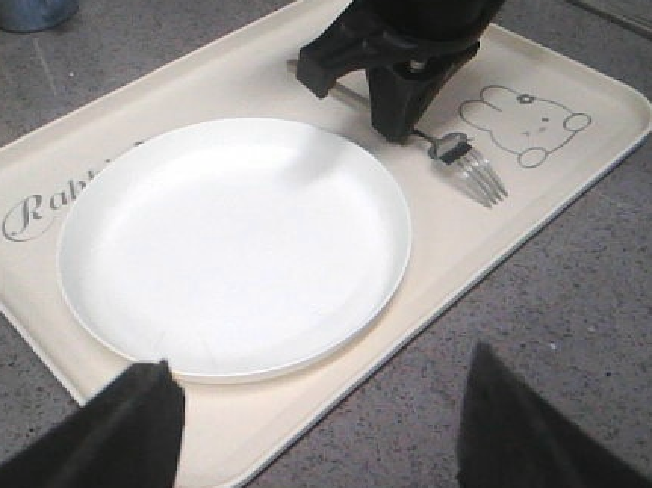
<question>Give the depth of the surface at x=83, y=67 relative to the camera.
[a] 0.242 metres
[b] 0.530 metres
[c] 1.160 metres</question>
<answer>[b]</answer>
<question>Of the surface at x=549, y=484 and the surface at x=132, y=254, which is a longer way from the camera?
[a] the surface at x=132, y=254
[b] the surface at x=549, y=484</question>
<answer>[a]</answer>
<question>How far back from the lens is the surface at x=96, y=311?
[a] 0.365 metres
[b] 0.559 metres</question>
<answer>[a]</answer>
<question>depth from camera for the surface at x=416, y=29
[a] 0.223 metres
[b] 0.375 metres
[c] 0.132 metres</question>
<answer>[b]</answer>
